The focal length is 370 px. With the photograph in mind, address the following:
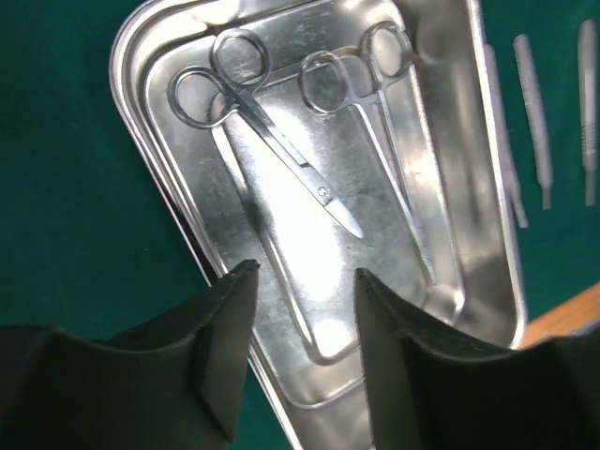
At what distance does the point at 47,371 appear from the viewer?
0.117 feet

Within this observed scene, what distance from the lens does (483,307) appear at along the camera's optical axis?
24.7 centimetres

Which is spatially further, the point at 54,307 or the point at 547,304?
the point at 547,304

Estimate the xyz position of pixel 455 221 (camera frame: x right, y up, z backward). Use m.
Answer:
(0.099, 0.004, -0.241)

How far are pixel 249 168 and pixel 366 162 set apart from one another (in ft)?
0.222

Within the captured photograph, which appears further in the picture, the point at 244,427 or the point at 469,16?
the point at 244,427

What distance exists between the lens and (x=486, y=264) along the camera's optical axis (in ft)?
0.760

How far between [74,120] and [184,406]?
0.463 feet

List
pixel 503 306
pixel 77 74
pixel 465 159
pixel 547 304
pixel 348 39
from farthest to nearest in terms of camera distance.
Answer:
pixel 547 304, pixel 503 306, pixel 465 159, pixel 348 39, pixel 77 74

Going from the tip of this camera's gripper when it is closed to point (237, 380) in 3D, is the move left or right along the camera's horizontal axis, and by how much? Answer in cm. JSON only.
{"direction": "left", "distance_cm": 2.1}

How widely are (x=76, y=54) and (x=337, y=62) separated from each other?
0.119 metres

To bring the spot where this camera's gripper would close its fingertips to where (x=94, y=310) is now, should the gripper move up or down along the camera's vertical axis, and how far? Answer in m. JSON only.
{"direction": "down", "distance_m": 0.021}

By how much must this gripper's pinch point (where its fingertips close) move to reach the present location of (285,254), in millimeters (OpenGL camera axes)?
(-11, 4, -55)

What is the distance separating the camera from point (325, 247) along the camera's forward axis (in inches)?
8.40

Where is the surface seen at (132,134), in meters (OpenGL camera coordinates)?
(-0.061, 0.033, -0.129)

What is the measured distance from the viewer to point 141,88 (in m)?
0.161

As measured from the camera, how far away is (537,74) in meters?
0.241

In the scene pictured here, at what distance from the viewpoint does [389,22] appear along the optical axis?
19.5cm

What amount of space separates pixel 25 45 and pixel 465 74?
0.196m

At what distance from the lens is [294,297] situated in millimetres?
213

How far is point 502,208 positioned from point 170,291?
184mm

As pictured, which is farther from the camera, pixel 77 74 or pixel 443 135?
pixel 443 135

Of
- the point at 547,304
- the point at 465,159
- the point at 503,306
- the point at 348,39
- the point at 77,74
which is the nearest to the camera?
the point at 77,74

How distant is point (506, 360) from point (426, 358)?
0.78 inches

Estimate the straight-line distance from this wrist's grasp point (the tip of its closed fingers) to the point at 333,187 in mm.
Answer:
72

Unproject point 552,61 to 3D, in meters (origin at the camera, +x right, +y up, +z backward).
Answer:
(0.166, 0.112, -0.243)

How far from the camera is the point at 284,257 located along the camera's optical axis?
20.5 cm
